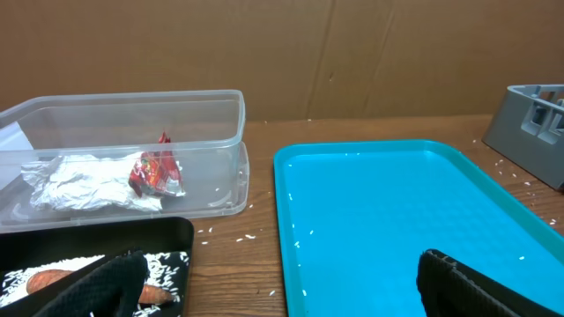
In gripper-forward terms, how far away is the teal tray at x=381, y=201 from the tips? approximately 246 millimetres
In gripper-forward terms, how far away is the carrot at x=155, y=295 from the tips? approximately 100 millimetres
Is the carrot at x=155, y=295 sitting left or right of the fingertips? left
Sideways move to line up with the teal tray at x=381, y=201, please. right 130 millimetres
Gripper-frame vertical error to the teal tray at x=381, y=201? down 145 millimetres
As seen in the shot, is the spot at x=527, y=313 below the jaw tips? yes
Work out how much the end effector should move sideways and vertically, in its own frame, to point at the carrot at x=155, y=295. left 111 millimetres / down 144 millimetres
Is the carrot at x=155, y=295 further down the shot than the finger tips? yes
